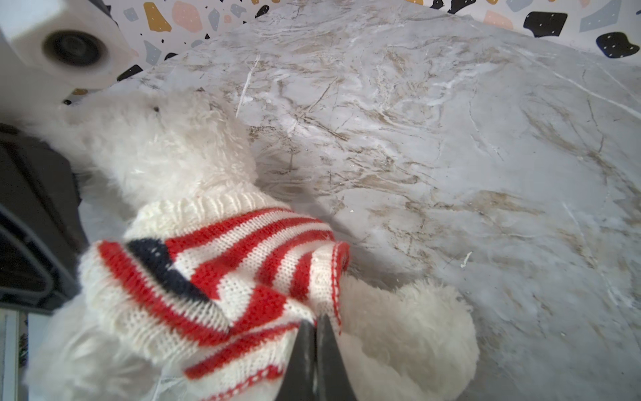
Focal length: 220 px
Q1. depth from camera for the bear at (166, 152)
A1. about 137 mm

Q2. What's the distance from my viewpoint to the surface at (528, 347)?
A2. about 165 mm

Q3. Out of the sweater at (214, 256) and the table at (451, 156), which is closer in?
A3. the sweater

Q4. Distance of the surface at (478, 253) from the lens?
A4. about 203 mm

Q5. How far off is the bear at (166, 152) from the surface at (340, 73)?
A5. about 321 mm

